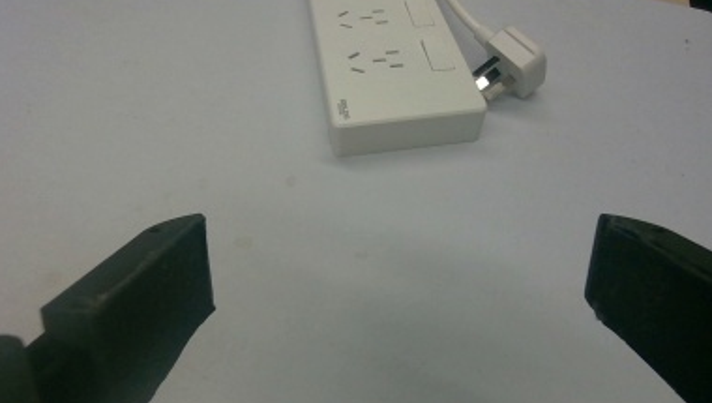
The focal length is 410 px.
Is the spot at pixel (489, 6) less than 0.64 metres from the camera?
yes
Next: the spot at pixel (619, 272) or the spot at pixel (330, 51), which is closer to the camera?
It looks like the spot at pixel (619, 272) is nearer.
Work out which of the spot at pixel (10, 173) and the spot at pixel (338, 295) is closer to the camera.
The spot at pixel (338, 295) sits closer.
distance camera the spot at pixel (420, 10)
Somewhere near 0.272 metres.
